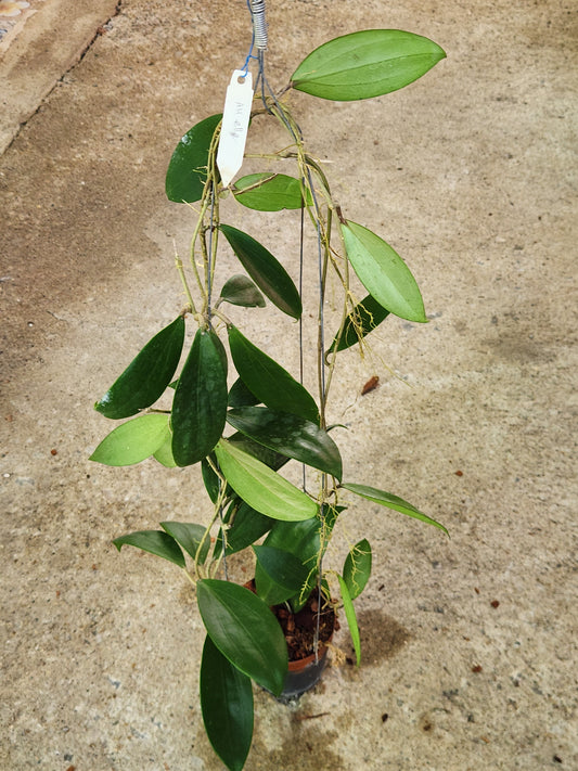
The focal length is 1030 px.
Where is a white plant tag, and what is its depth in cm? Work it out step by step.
Pixel: (234, 125)
Edge pixels: (226, 187), (242, 71)
Size in pixels = √((242 - 226)² + (187 - 71)²) = 117 px
Physical size ≈ 8.6 cm
Distance from the camera = focal length · physical size / size in pixels = 1030 · 8.6 / 117 = 75.7 cm
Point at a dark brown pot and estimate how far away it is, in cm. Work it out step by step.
Pixel: (302, 666)
Edge pixels: (253, 580), (306, 691)
Size in pixels = √((306 - 253)² + (691 - 580)²) = 123 px
Physical size ≈ 14.3 cm
Distance from the camera = focal length · physical size / size in pixels = 1030 · 14.3 / 123 = 119.7 cm
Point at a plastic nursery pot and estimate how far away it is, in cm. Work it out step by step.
Pixel: (308, 663)
Edge pixels: (304, 692), (307, 603)
Size in pixels = √((307 - 304)² + (692 - 603)²) = 89 px
Physical size ≈ 10.3 cm
Distance from the camera = focal length · physical size / size in pixels = 1030 · 10.3 / 89 = 119.2 cm
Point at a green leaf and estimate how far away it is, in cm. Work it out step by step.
Pixel: (365, 64)
Edge pixels: (291, 79), (441, 49)
Size in pixels = √((441 - 291)² + (79 - 49)²) = 153 px
Physical size ≈ 11.4 cm
Distance from the camera = focal length · physical size / size in pixels = 1030 · 11.4 / 153 = 76.7 cm
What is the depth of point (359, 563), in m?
1.080
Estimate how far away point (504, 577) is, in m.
1.359
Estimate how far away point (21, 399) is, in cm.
163.1
